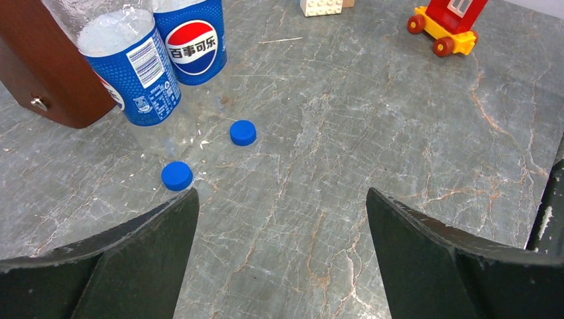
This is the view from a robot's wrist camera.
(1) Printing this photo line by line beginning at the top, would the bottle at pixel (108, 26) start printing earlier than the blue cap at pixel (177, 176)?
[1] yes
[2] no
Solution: 1
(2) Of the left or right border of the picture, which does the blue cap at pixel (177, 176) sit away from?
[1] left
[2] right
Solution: 2
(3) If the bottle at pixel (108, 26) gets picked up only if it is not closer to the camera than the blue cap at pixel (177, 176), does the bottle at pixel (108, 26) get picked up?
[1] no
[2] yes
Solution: 1
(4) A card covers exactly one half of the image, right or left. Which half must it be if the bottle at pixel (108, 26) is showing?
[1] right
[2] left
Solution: 1
